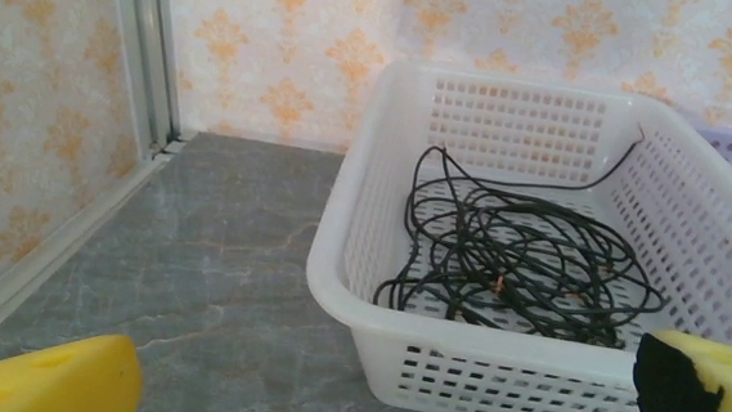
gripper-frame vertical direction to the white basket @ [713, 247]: Down.
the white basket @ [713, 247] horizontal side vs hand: Right.
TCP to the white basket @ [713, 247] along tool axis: 210 millimeters.
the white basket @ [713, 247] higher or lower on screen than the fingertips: Higher.
